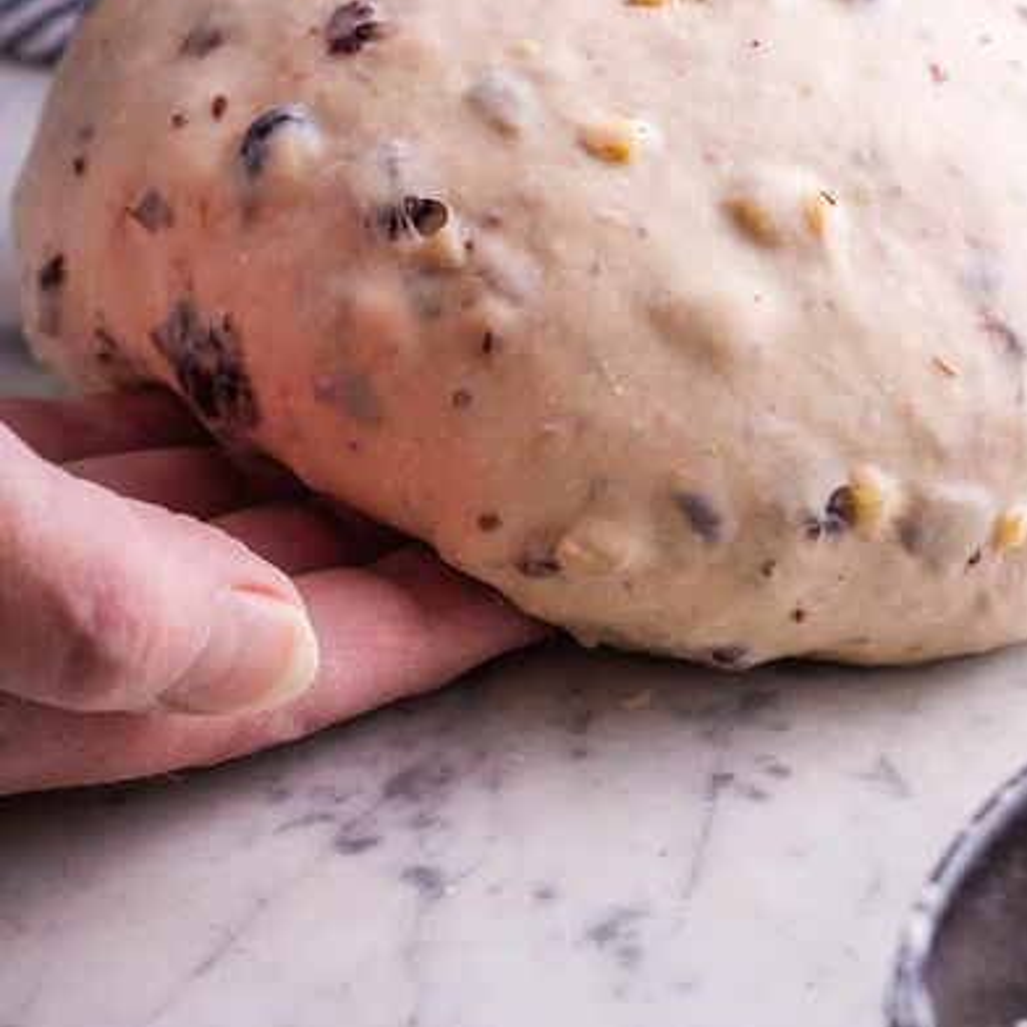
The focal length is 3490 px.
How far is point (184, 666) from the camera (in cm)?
36.7
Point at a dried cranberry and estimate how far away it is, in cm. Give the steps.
Pixel: (208, 365)
Edge pixels: (171, 307), (244, 428)
Span in pixels = sqrt((244 - 171)^2 + (428 - 307)^2) = 141 px
Physical span ≈ 1.7 cm
Depth = focal length * physical span / span in pixels = 3490 * 1.7 / 141 = 42.1 cm
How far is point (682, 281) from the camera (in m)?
0.403
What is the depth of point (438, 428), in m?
0.404
